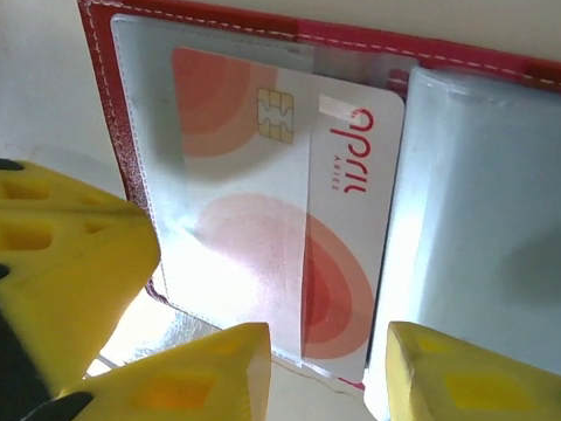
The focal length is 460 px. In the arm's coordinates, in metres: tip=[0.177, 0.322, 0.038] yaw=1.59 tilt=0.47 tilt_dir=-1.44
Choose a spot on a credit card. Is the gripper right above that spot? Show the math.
Credit card: at (290, 216)
Where the gripper would land: (366, 286)
Error right in the picture ≈ -0.020 m
Error up in the picture ≈ 0.014 m
Picture right, in the arm's axes = (cos(yaw), sin(yaw)) = (cos(1.59), sin(1.59)) = (-0.019, 1.000)
Picture up, in the arm's axes = (-sin(yaw), cos(yaw)) = (-1.000, -0.019)
Move = error right * picture right + error up * picture up = -0.020 * (-0.019, 1.000) + 0.014 * (-1.000, -0.019) = (-0.014, -0.020) m
Goal = tip + move = (0.177, 0.322) + (-0.014, -0.020) = (0.163, 0.302) m
Distance to move = sqrt((-0.014)^2 + (-0.020)^2) = 0.024 m
Lined up (within 0.02 m)? 0.024 >= 0.02, so no
